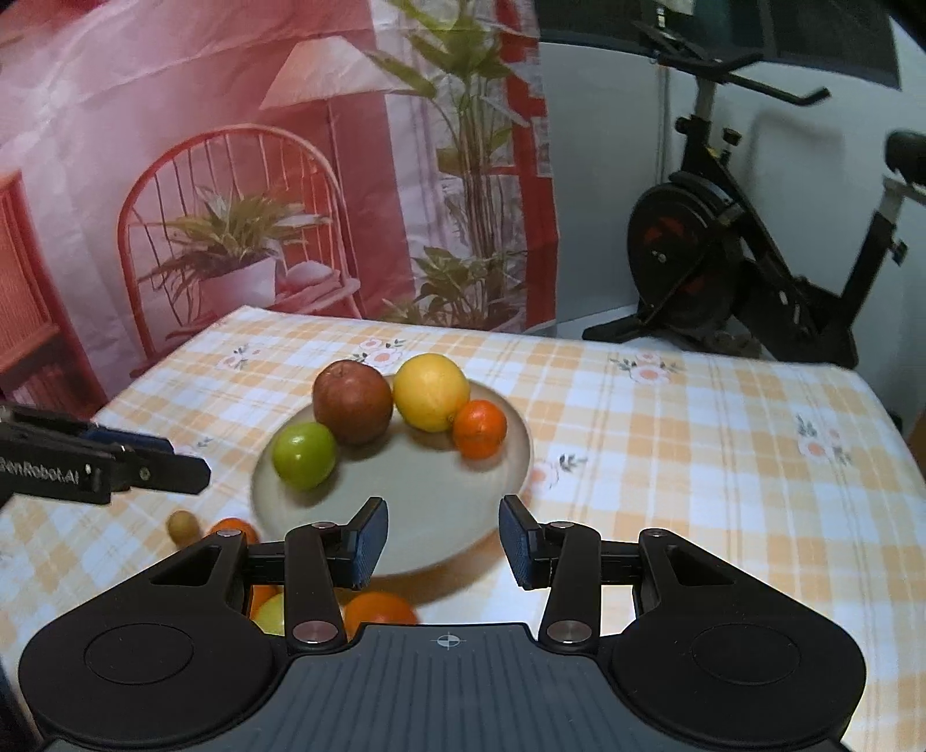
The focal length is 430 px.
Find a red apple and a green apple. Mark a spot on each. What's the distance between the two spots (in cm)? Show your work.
Red apple: at (353, 400), depth ≈ 30.1 cm
Green apple: at (303, 453), depth ≈ 27.8 cm
Offset across the image ≈ 4.7 cm
Depth offset = 30.1 - 27.8 = 2.3 cm
Straight-line distance = sqrt(offset across the image^2 + depth offset^2) = sqrt(4.7^2 + 2.3^2) = 5.2 cm
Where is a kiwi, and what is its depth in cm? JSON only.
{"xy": [182, 526], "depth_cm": 25.5}
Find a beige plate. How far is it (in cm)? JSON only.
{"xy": [417, 504], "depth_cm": 27.7}
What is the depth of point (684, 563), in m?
0.07
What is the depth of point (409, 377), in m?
0.32
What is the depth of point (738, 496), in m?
0.24
